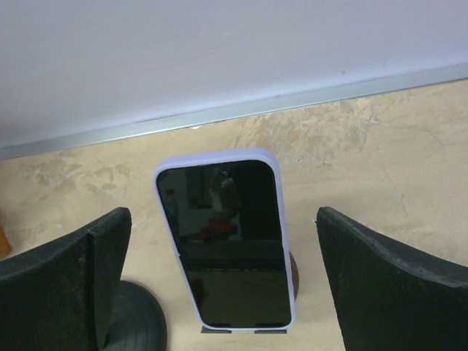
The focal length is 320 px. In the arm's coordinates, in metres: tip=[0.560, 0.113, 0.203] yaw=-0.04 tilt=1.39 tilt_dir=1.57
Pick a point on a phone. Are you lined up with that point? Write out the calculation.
Phone: at (219, 195)
Going straight down, the gripper lands at: (243, 247)
Error right in the image: about -0.008 m
Error up in the image: about 0.023 m
Image right, in the arm's axes = (cos(yaw), sin(yaw)) = (cos(-0.04), sin(-0.04)) = (0.999, -0.040)
Image up, in the arm's axes = (-sin(yaw), cos(yaw)) = (0.040, 0.999)
Move = error right * image right + error up * image up = -0.008 * (0.999, -0.040) + 0.023 * (0.040, 0.999) = (-0.007, 0.023) m
New position = tip + move = (0.560, 0.113) + (-0.007, 0.023) = (0.553, 0.136) m
Distance to move = sqrt((-0.007)^2 + 0.023^2) = 0.024 m
Lined up (within 0.02 m)? 0.024 >= 0.02, so no
